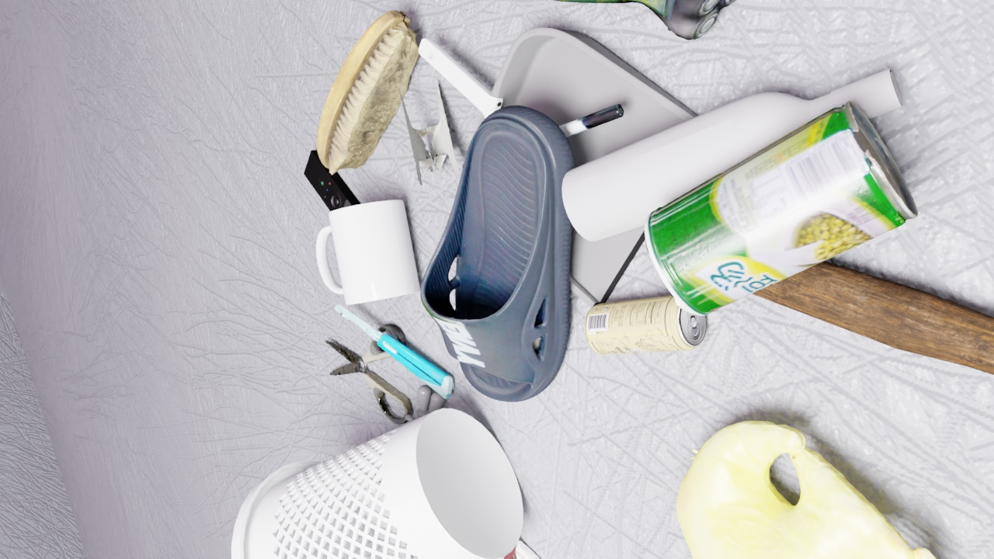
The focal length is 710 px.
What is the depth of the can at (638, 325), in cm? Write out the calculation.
Edge pixels: (585, 328), (707, 322)
True size across the view ≈ 8.6 cm
Size in pixels = sqrt((707 - 585)^2 + (328 - 322)^2) = 122 px
Distance = focal length * true size / size in pixels = 710 * 8.6 / 122 = 50.0 cm
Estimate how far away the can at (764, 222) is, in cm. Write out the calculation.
Edge pixels: (657, 272), (891, 155)
True size across the view ≈ 13.9 cm
Size in pixels = sqrt((891 - 657)^2 + (272 - 155)^2) = 262 px
Distance = focal length * true size / size in pixels = 710 * 13.9 / 262 = 37.7 cm
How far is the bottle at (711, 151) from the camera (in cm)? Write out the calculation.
Edge pixels: (567, 215), (893, 76)
True size across the view ≈ 21.3 cm
Size in pixels = sqrt((893 - 567)^2 + (215 - 76)^2) = 354 px
Distance = focal length * true size / size in pixels = 710 * 21.3 / 354 = 42.7 cm
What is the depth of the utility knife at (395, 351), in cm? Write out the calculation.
Edge pixels: (339, 305), (453, 391)
True size across the view ≈ 14.8 cm
Size in pixels = sqrt((453 - 339)^2 + (391 - 305)^2) = 143 px
Distance = focal length * true size / size in pixels = 710 * 14.8 / 143 = 73.5 cm
